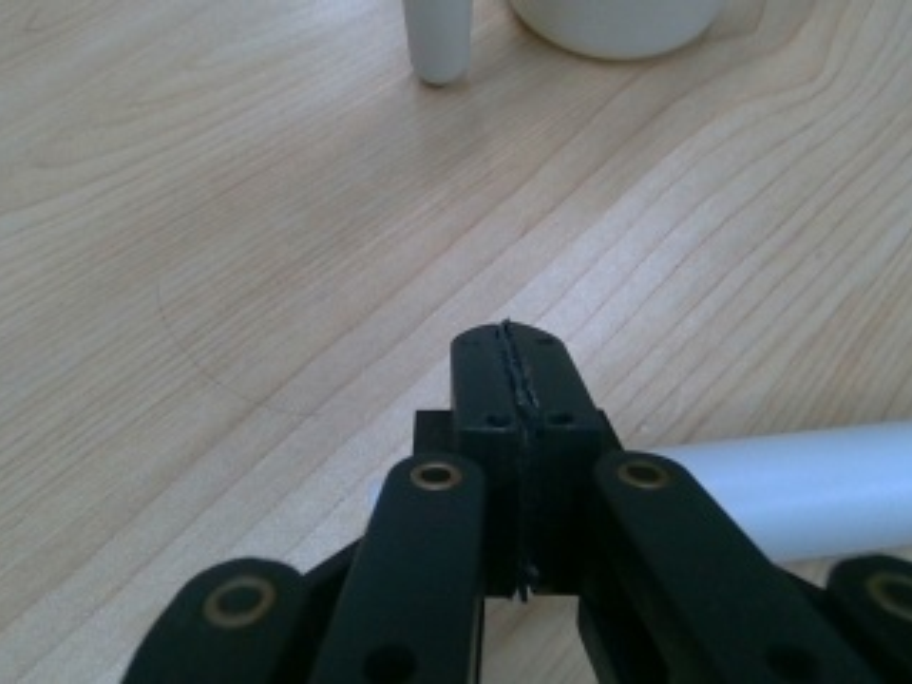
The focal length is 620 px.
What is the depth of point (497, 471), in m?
0.078
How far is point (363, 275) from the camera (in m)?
0.161
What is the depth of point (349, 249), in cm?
16.4
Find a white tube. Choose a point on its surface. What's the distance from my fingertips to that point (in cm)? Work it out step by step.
Where the fingertips would meet: pixel (489, 383), depth ≈ 11.4 cm
White tube: pixel (434, 64), depth ≈ 17.5 cm
Forward = object depth - fingertip depth = 17.5 - 11.4 = 6.1 cm
Right of the fingertips ≈ -1.0 cm
Down from the fingertips ≈ -8.6 cm
Total distance = √(forward² + right² + down²) = √(6.1² + (-1.0)² + (-8.6)²) = 10.6 cm
